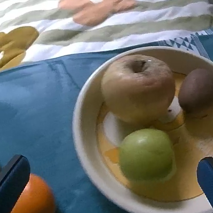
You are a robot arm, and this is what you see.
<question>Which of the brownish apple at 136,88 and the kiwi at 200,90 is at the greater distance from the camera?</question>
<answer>kiwi</answer>
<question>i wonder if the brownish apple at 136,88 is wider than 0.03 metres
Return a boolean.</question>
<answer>true</answer>
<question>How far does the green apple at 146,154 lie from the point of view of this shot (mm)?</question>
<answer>147</answer>
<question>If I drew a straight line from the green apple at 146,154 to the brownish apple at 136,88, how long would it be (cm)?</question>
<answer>5.6</answer>
